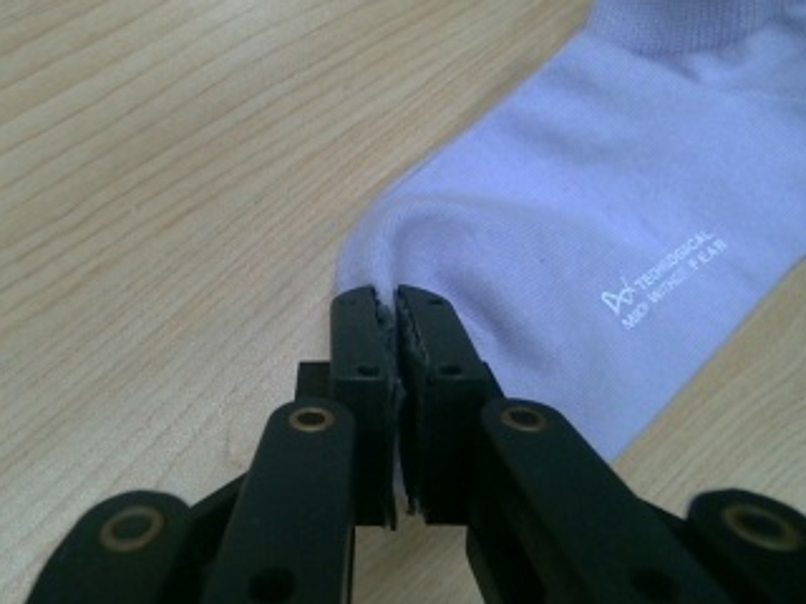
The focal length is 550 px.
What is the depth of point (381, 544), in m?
0.117
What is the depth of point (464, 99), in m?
0.161
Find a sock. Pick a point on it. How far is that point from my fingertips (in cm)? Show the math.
Where the fingertips would meet: at (376, 338), depth ≈ 11.4 cm
Sock: at (620, 207), depth ≈ 13.9 cm
Forward = object depth − fingertip depth = 13.9 − 11.4 = 2.5 cm
Right of the fingertips ≈ 6.5 cm
Down from the fingertips ≈ -3.2 cm
Straight-line distance = √(forward² + right² + down²) = √(2.5² + 6.5² + (-3.2)²) = 7.7 cm
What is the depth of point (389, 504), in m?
0.083
